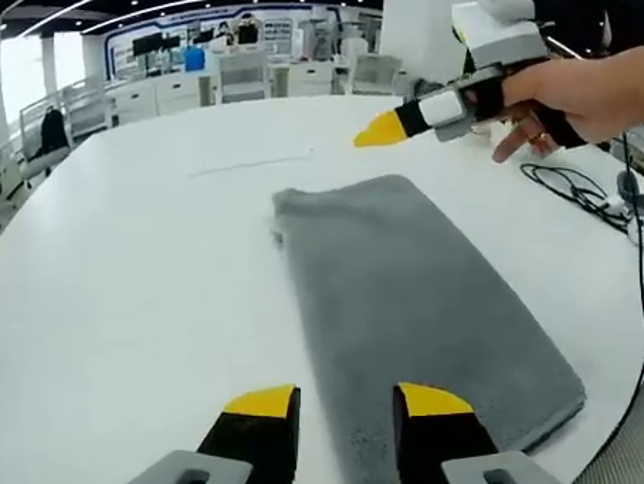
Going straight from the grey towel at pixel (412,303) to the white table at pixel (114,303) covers 28.7 centimeters.
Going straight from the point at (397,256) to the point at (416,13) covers 357.5 centimeters.
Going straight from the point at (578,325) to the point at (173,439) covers 37.9 centimeters.
